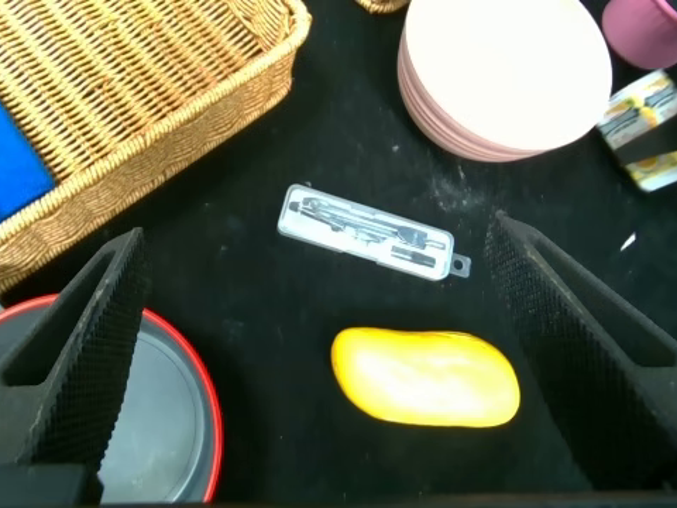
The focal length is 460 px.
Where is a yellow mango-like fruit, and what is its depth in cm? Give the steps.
Location: (422, 378)
Endpoints: (336, 374), (517, 381)
Size in the image = √((517 − 336)² + (381 − 374)²) = 181 px
Real size ≈ 11.1 cm
Depth = focal length × real size / size in the image = 460 × 11.1 / 181 = 28.2 cm
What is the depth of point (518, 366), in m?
0.32
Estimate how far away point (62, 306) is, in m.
0.08
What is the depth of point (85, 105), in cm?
31.6
